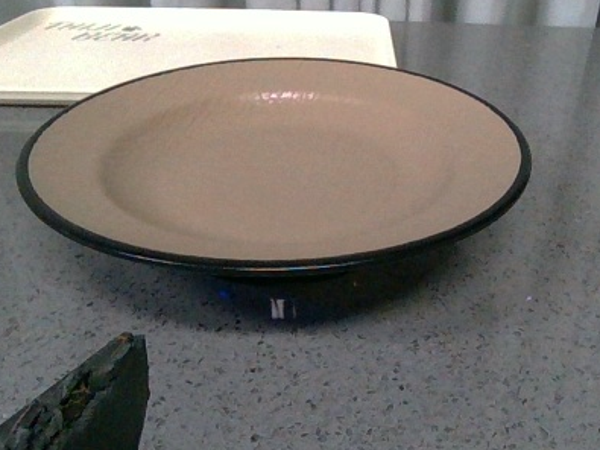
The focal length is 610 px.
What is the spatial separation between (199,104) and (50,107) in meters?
0.164

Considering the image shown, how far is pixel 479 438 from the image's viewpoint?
189mm

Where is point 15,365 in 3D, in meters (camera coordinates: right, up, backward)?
(-0.103, -0.051, -0.224)

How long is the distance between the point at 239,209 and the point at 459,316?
0.113 meters

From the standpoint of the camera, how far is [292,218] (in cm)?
28.2

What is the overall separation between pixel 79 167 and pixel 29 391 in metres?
0.104

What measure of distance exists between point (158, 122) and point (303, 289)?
0.443 feet

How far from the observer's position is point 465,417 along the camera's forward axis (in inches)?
7.74

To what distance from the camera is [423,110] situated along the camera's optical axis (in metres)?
0.323

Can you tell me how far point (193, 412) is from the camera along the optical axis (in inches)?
7.96

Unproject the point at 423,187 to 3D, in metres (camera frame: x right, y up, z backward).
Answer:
(0.058, 0.017, -0.281)

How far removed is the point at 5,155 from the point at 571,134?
36.6 centimetres

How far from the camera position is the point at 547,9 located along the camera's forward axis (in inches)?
25.96

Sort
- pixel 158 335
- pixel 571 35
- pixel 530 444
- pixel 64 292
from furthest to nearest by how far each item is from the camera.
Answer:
pixel 571 35
pixel 64 292
pixel 158 335
pixel 530 444

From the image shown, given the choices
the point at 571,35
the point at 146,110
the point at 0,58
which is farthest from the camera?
the point at 571,35

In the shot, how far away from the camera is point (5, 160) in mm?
373

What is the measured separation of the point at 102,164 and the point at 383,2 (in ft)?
1.583

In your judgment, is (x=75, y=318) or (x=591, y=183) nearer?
(x=75, y=318)

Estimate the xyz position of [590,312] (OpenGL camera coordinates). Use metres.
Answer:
(0.118, -0.036, -0.241)

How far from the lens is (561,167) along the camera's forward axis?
0.355 m

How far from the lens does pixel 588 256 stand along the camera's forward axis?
0.902 ft

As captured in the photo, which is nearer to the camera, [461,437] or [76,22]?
[461,437]
